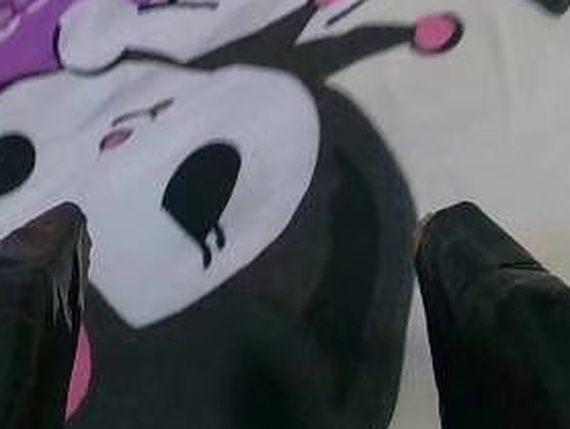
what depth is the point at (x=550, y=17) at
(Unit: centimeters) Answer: Its depth is about 17.1 centimeters.
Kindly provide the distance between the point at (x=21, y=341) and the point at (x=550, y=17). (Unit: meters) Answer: The distance is about 0.135 meters.
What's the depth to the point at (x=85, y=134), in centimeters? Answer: Roughly 20.7 centimeters from the viewpoint.
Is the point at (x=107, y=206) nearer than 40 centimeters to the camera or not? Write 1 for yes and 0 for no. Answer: 1
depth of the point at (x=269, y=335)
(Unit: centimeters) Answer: It's about 16.0 centimeters away.
